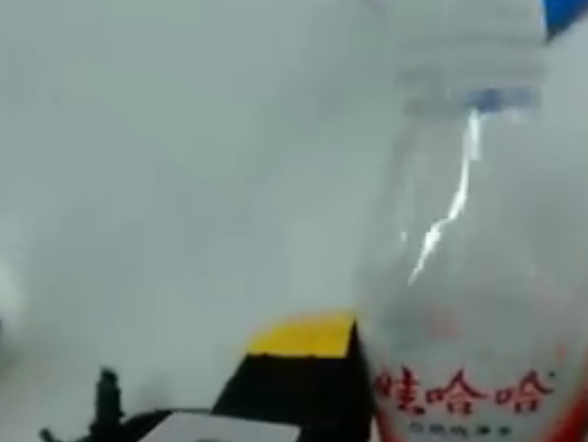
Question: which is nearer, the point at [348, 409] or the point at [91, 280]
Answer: the point at [348, 409]

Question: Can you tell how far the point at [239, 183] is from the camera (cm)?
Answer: 21.0 cm

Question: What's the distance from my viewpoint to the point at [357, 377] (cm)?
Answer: 9.4 cm

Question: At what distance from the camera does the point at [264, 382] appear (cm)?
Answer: 9.0 cm

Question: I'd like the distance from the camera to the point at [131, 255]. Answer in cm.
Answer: 21.1 cm

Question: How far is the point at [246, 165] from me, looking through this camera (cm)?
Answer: 21.2 cm

